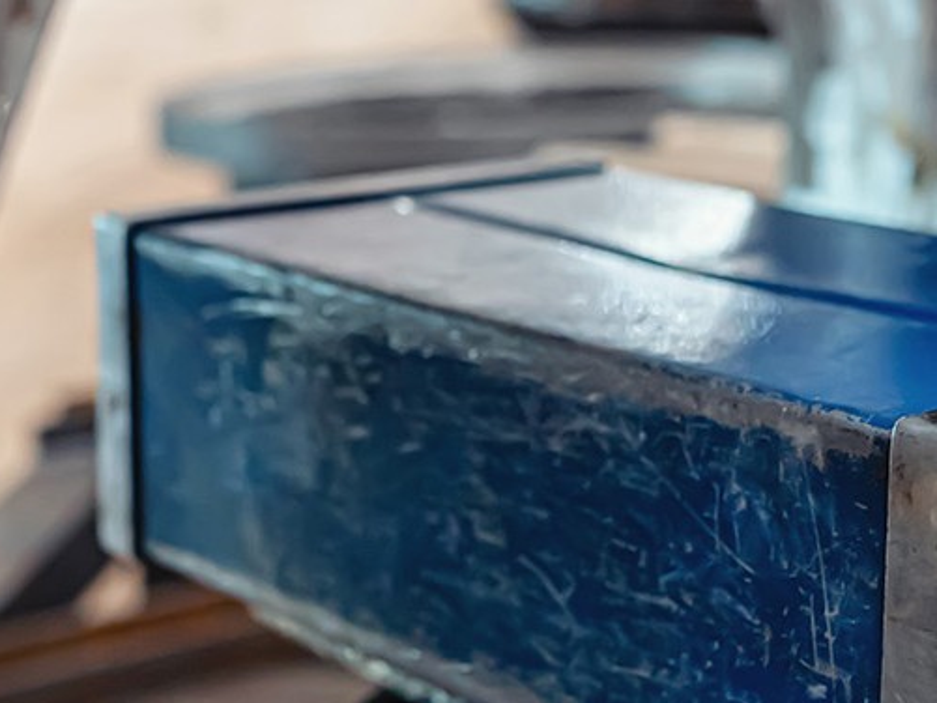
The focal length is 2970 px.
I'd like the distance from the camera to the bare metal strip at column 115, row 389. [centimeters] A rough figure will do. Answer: Approx. 88 cm
